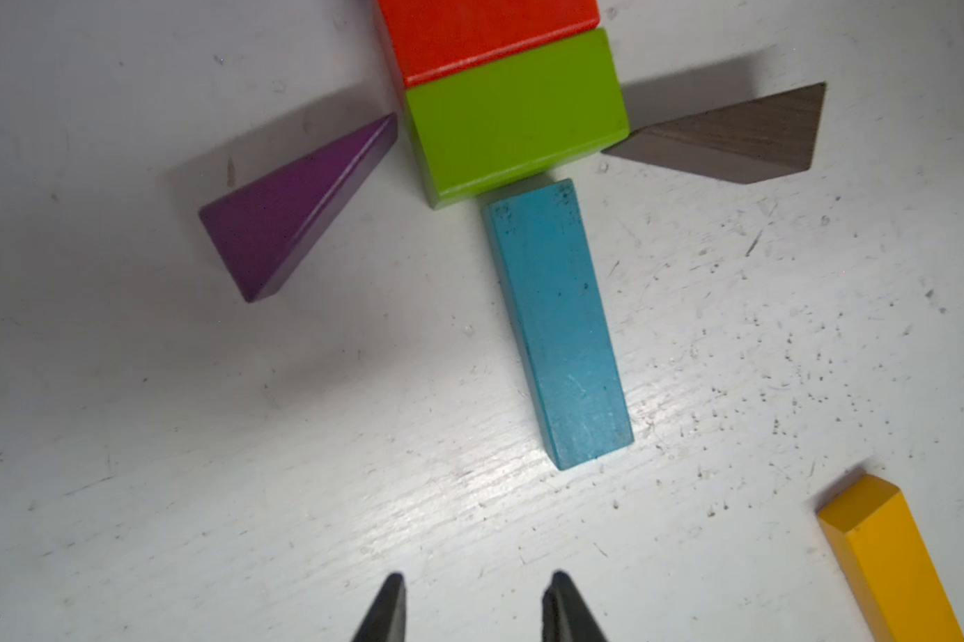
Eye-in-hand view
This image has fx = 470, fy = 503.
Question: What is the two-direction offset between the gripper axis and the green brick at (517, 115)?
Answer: You'd move 1.2cm right and 7.8cm up.

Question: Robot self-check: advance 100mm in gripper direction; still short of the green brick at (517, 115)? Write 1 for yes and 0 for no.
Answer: 0

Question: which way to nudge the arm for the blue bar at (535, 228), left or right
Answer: Right, judging by the image.

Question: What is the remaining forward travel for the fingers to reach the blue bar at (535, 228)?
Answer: About 8.9cm, forward only.

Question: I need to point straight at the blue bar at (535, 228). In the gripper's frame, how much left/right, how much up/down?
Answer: It's 2.0cm right and 4.6cm up in the gripper's frame.

